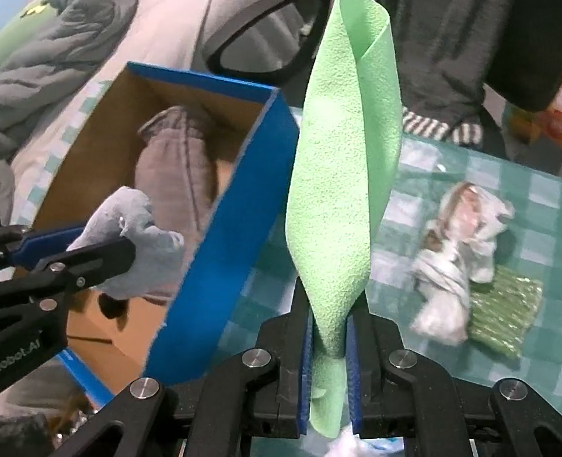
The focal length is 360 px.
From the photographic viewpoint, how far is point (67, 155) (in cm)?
36.0

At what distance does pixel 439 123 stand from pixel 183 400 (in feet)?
1.975

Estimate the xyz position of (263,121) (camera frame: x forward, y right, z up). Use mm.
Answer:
(280, -15, 85)

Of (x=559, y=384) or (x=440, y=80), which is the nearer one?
(x=559, y=384)

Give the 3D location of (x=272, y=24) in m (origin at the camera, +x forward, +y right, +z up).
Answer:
(1.157, -0.049, 0.729)

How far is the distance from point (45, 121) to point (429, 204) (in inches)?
50.66

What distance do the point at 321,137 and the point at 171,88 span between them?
0.343 metres

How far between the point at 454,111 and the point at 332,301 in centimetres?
57.3

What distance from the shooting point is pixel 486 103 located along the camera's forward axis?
875mm

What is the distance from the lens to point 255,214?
33.2 centimetres

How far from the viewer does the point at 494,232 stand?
10.48 inches

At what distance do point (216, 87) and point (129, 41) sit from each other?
0.954 m

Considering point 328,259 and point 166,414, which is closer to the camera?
point 166,414

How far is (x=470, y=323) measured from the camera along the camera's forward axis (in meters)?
0.271

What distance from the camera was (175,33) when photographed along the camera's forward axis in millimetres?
953

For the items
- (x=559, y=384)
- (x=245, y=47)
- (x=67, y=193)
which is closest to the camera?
(x=559, y=384)

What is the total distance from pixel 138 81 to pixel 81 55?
32.33 inches

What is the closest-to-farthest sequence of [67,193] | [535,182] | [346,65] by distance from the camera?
[346,65], [535,182], [67,193]

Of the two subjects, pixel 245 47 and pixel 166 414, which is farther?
pixel 245 47

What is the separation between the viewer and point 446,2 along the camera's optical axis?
1.463 feet

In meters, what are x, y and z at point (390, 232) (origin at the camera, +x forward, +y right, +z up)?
(0.337, 0.105, -0.004)

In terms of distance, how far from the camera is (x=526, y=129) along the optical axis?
697mm

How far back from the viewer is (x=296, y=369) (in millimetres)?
79
